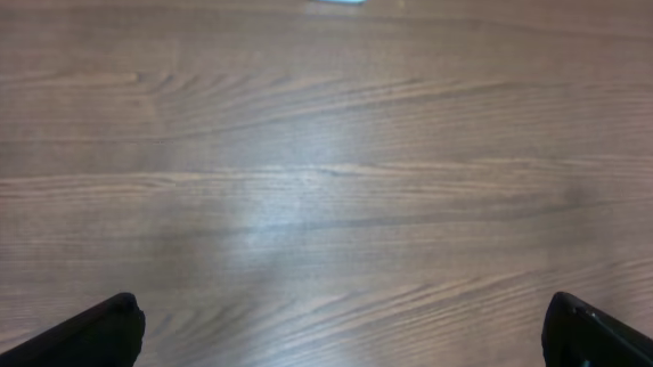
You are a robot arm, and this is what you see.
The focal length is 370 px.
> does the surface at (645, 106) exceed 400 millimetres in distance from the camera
Yep.
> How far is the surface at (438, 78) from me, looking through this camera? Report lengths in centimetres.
53.5 centimetres.
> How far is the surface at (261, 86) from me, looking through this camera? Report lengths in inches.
18.7 inches.
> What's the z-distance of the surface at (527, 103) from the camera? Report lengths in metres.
0.565 metres.
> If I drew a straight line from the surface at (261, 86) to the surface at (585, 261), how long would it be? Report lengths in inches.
21.0 inches.
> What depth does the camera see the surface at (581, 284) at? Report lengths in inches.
21.5 inches.
